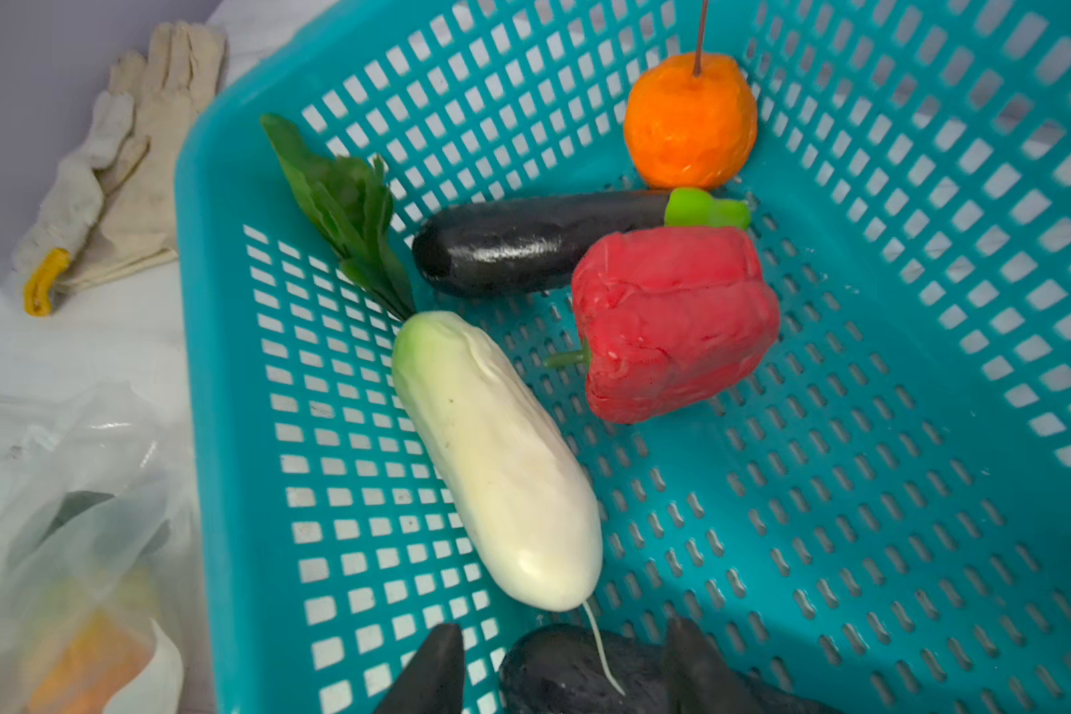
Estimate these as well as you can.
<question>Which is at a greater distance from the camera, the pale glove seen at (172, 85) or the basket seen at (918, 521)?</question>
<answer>pale glove</answer>
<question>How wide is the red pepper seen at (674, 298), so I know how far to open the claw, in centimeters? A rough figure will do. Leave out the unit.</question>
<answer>7</answer>
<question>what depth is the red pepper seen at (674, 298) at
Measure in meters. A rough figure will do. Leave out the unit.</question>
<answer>0.15</answer>
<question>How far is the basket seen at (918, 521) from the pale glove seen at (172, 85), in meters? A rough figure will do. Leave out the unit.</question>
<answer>0.59</answer>
